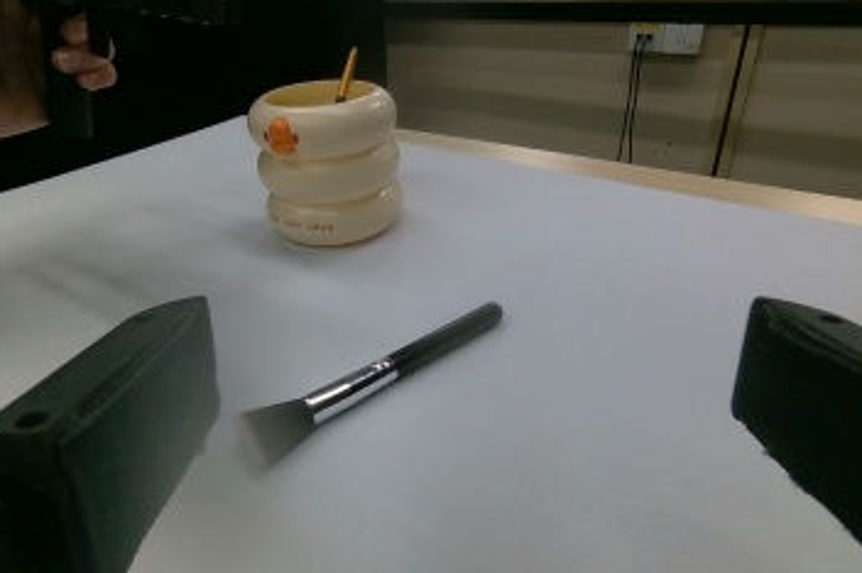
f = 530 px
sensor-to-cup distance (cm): 34.8
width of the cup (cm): 9.6
